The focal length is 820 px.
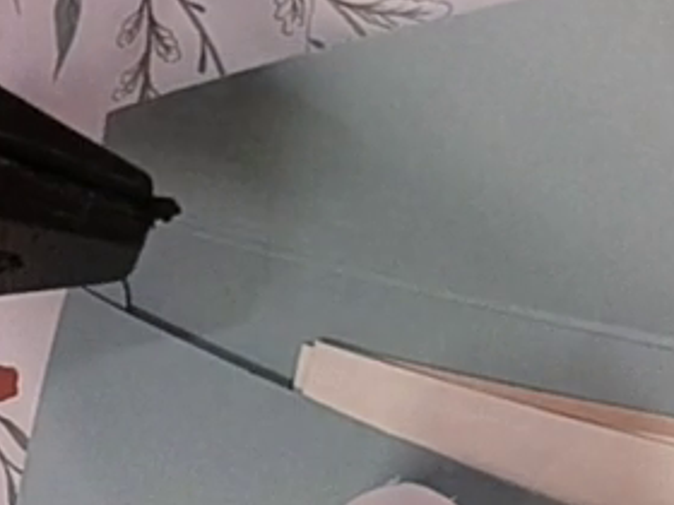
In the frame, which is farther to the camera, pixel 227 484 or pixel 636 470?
pixel 227 484

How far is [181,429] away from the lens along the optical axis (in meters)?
0.139

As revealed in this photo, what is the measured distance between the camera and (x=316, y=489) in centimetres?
12.9

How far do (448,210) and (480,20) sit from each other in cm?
3.3

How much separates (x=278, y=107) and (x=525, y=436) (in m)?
0.069

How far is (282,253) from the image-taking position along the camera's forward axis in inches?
5.40

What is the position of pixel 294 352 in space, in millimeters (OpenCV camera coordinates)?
(-7, 16, 134)

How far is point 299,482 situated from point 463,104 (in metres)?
0.067

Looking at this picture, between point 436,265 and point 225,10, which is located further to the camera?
point 225,10

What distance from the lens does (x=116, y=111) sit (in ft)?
0.500

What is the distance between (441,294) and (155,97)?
0.216 feet

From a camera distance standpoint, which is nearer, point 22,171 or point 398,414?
point 22,171

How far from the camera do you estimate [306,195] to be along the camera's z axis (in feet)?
0.450

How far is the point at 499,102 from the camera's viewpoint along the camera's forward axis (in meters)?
0.129

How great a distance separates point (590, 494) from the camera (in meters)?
0.115

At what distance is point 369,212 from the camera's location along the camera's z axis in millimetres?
133

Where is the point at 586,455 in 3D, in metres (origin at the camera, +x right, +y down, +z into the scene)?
(0.037, 0.031, 0.116)

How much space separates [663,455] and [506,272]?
3.7 centimetres

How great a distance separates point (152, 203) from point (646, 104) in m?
0.076

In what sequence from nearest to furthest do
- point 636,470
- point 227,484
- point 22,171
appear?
1. point 22,171
2. point 636,470
3. point 227,484

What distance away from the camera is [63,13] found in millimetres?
163

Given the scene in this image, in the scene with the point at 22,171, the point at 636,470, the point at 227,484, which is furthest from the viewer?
the point at 227,484

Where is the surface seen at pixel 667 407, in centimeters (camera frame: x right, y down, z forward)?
(4.9, 2.3, 11.3)
